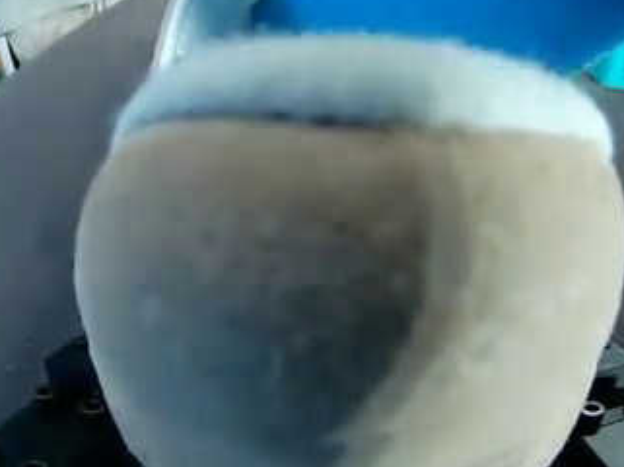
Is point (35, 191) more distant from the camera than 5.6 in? Yep
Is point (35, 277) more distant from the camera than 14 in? Nope
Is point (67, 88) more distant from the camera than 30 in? Nope
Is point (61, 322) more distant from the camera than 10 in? Nope
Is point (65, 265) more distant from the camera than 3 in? Yep
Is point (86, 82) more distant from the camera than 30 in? Nope
